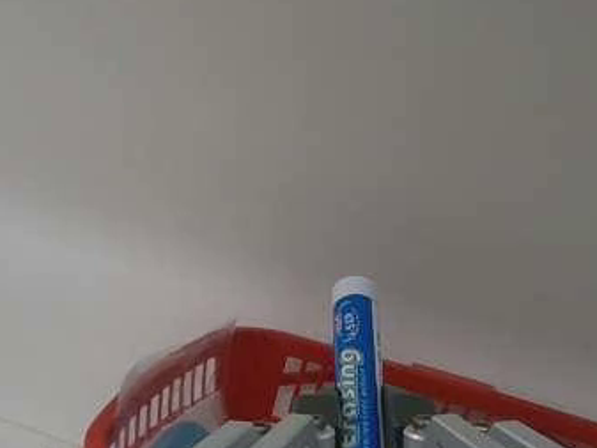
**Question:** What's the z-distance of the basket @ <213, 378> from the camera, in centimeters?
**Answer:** around 34 cm

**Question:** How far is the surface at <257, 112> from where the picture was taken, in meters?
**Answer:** around 0.37 m

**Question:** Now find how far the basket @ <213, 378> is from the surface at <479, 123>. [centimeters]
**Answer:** around 18 cm

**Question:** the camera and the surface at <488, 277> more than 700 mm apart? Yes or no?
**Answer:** no

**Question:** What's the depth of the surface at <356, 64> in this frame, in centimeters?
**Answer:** around 36 cm

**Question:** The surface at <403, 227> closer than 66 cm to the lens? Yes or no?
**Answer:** yes

